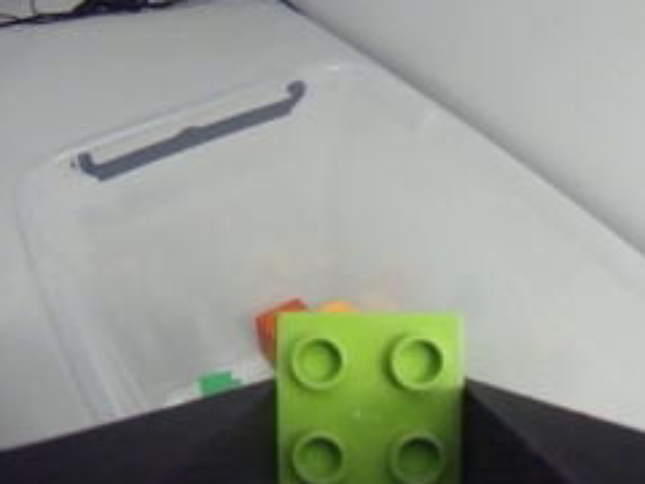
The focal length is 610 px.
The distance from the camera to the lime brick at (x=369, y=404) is 0.097 meters.
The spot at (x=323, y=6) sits 0.757 meters from the camera.
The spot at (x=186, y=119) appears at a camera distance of 0.286 meters.
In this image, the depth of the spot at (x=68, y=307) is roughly 0.193 meters.
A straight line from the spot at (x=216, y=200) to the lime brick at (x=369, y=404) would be 0.234 meters long.
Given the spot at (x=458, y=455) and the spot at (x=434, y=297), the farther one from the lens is the spot at (x=434, y=297).
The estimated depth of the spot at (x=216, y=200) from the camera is 0.317 meters.
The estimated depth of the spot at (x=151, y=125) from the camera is 0.276 meters.
